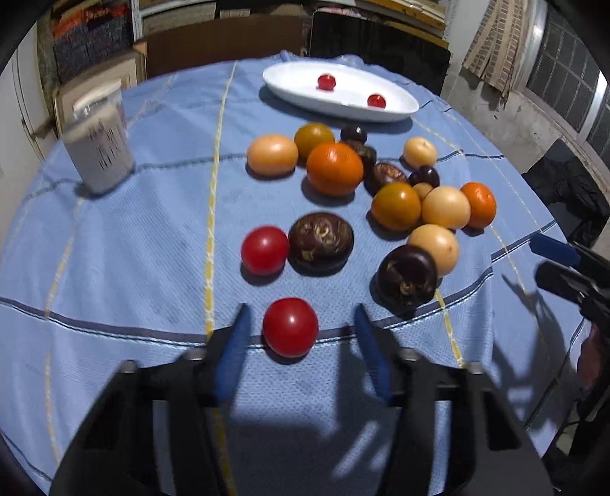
[request] The white plate @ [293, 81] is the target. Does the red cherry tomato @ [289, 322] need to go farther from the camera or closer to it to reach it? Answer with one word.
[reply] Farther
[request] Quick one: is the white plate @ [293, 81] closer to the lens than the dark brown fruit @ [320, 238], or farther?
[reply] Farther
[request] Does the red cherry tomato @ [289, 322] measure over 12 mm across? Yes or no?
[reply] Yes
[request] Should the white plate @ [293, 81] go down or up in the frame in order to reach the dark brown fruit @ [320, 238]?
[reply] Down
[request] Is the dark brown fruit @ [320, 238] under 60 mm wide? Yes or no?
[reply] Yes
